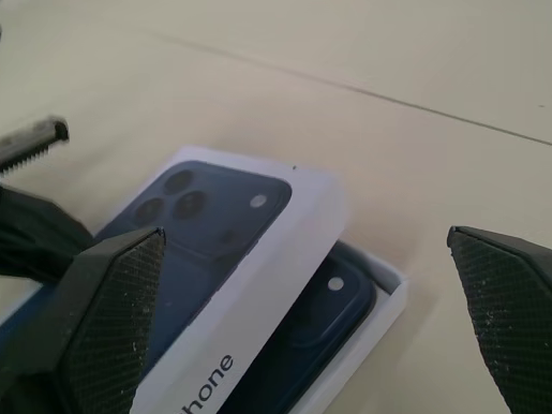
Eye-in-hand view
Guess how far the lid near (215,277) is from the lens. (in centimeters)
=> The camera is separated from the lid near (215,277) by 15.3 centimeters.
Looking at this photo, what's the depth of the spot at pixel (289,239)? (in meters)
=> The distance between the lens and the spot at pixel (289,239) is 0.155 meters.
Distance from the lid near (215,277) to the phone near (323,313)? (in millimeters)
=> Going straight from the phone near (323,313) to the lid near (215,277) covers 44 millimeters.
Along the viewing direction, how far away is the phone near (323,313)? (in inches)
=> The camera is separated from the phone near (323,313) by 6.4 inches.
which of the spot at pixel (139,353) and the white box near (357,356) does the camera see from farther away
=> From the camera's viewpoint, the farther of the spot at pixel (139,353) and the white box near (357,356) is the white box near (357,356).
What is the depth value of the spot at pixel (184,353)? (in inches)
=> The spot at pixel (184,353) appears at a camera distance of 5.3 inches.
